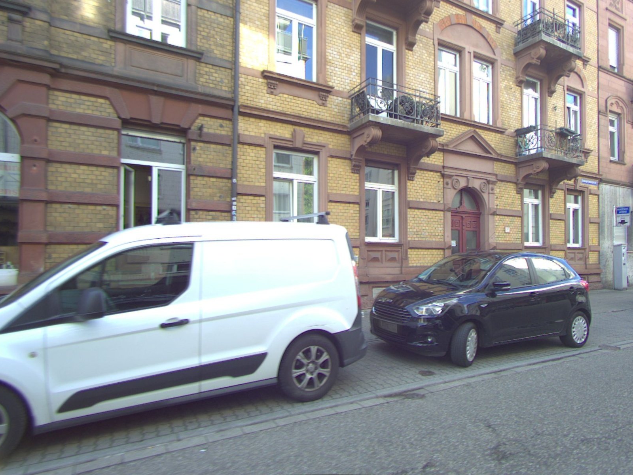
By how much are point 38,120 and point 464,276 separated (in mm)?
7956

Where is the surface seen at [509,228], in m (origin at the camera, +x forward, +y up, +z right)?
(12.66, 0.29, 6.44)

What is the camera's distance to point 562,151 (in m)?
12.7

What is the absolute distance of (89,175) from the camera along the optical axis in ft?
23.9

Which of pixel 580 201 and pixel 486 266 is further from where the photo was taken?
pixel 580 201

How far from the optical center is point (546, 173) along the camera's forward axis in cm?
1361

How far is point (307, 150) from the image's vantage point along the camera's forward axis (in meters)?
9.55

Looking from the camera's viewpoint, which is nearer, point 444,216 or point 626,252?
point 444,216

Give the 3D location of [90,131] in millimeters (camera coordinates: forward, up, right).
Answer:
(7445, 1886, -4187)

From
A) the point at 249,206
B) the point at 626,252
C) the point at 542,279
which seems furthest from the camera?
the point at 626,252

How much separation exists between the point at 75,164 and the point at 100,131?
2.38 ft

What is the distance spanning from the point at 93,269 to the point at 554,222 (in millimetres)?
14930

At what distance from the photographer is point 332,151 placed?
31.3 ft

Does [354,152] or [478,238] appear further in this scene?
[478,238]

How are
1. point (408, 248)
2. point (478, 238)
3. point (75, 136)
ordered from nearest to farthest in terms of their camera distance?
point (75, 136) < point (408, 248) < point (478, 238)

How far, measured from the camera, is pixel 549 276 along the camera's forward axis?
638 centimetres

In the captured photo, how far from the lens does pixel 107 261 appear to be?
3.39m

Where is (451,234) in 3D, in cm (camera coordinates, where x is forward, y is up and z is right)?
(1344, 8, 474)

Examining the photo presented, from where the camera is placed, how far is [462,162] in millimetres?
11656

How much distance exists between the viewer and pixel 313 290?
404 cm

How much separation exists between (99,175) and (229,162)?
2436 mm

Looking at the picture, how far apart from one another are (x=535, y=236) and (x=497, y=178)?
3032 millimetres

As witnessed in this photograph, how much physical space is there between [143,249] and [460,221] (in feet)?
34.3
